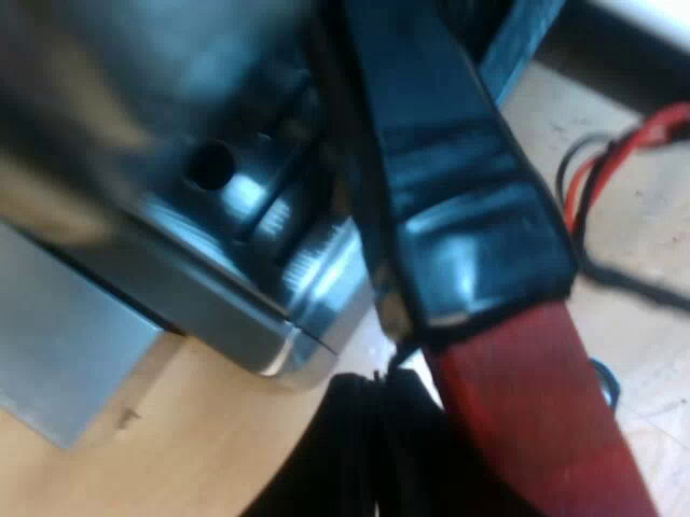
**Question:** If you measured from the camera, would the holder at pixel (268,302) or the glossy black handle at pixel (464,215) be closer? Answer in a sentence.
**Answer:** Of the holder at pixel (268,302) and the glossy black handle at pixel (464,215), the camera is closer to the glossy black handle.

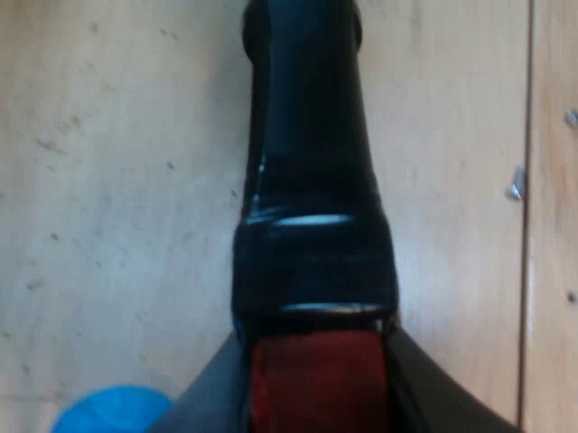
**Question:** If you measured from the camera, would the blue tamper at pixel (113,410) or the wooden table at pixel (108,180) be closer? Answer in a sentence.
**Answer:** Of the blue tamper at pixel (113,410) and the wooden table at pixel (108,180), the camera is closer to the blue tamper.

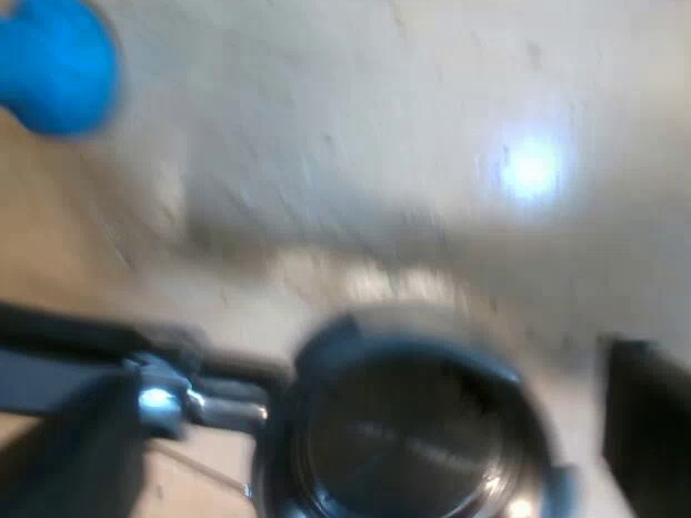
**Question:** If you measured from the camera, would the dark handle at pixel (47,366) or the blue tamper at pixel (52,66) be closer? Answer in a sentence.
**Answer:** Of the dark handle at pixel (47,366) and the blue tamper at pixel (52,66), the camera is closer to the dark handle.

